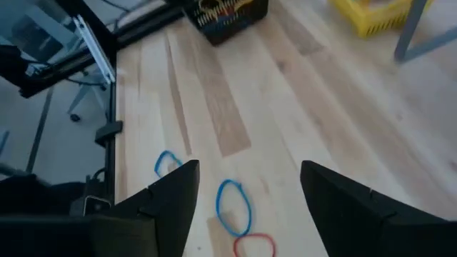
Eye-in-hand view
The gap from the gripper tips to the yellow basket at 373,20 is around 340 millimetres.
The gripper, to aim squarely at the black basket at 221,17, must move in the image up.
The forward distance from the fingertips along the gripper's pointing direction to the black basket at 221,17 is 367 millimetres.
Centering the tool tip on the black basket at 221,17 calls for a sideways translation of 25 millimetres to the left.
